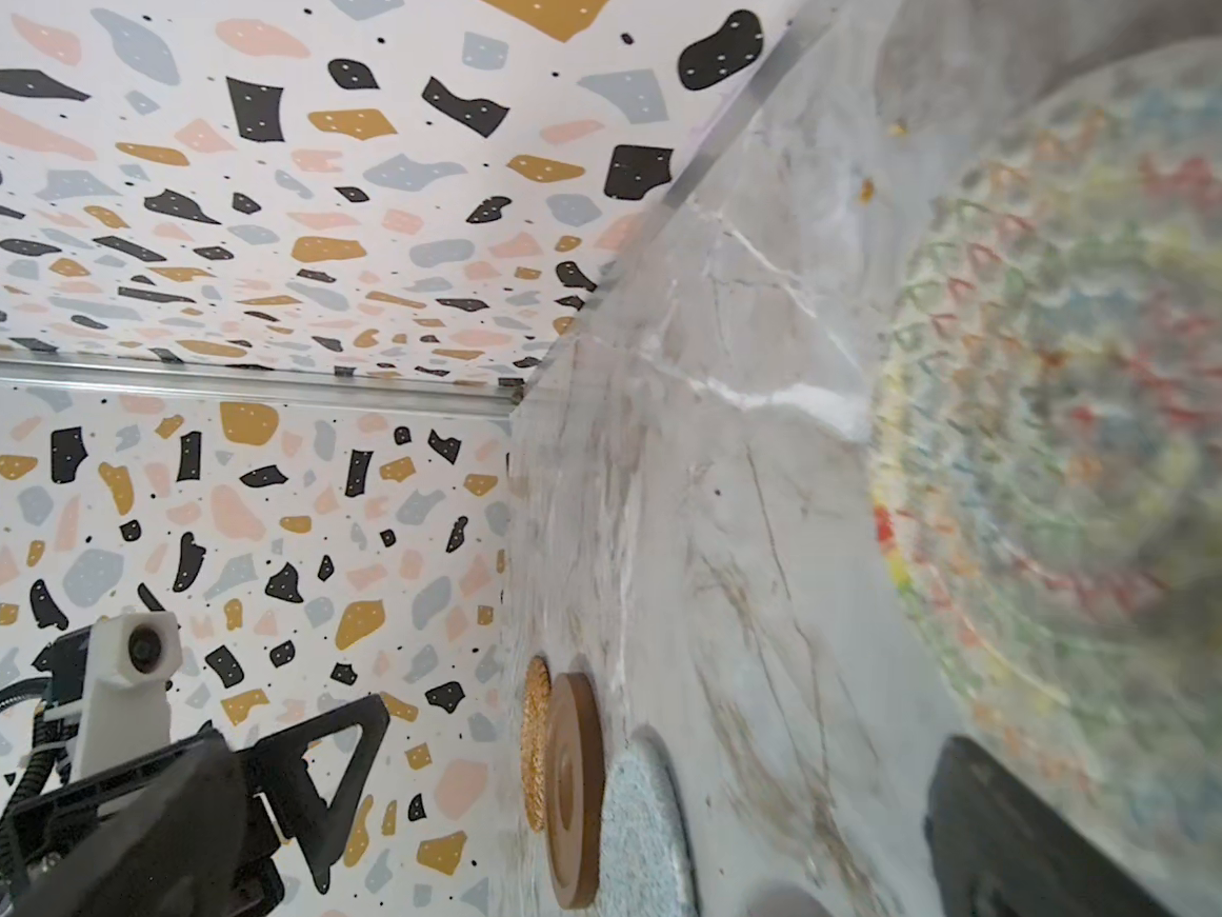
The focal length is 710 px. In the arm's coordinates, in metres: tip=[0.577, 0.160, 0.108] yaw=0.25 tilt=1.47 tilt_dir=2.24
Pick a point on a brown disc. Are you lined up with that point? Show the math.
Brown disc: at (574, 758)
Spot straight below the gripper: (1055, 799)
Error right in the picture ≈ -0.307 m
Error up in the picture ≈ 0.069 m
Picture right, in the arm's axes = (cos(yaw), sin(yaw)) = (cos(0.25), sin(0.25)) = (0.969, 0.247)
Picture up, in the arm's axes = (-sin(yaw), cos(yaw)) = (-0.247, 0.969)
Move = error right × picture right + error up × picture up = -0.307 × (0.969, 0.247) + 0.069 × (-0.247, 0.969) = (-0.315, -0.009) m
New position = tip + move = (0.577, 0.160) + (-0.315, -0.009) = (0.262, 0.151) m
Length of the move = √((-0.315)² + (-0.009)²) = 0.315 m
Lined up (within 0.02 m)? 0.315 ≥ 0.02, so no
